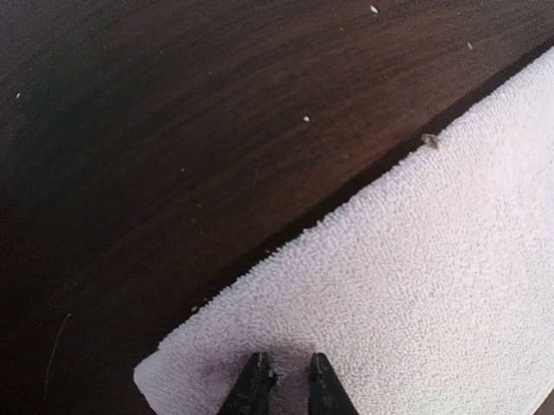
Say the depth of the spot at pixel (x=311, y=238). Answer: Maybe 10.4 centimeters.
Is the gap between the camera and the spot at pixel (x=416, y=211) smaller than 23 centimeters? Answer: Yes.
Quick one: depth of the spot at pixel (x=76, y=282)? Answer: About 9.7 centimeters from the camera.
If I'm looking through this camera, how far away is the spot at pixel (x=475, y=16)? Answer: It's about 12.6 centimeters away.
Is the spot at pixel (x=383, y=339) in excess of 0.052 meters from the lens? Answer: Yes.
